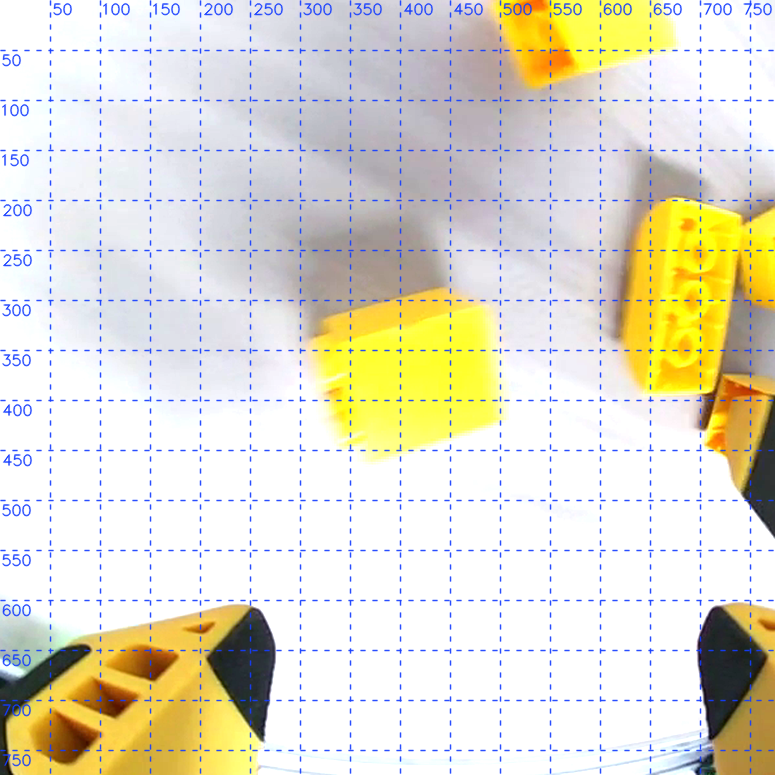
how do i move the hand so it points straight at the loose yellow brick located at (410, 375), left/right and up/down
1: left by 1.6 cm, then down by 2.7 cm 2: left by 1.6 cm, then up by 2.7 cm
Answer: 2
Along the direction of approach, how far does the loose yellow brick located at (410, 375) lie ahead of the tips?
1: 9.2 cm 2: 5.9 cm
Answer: 2
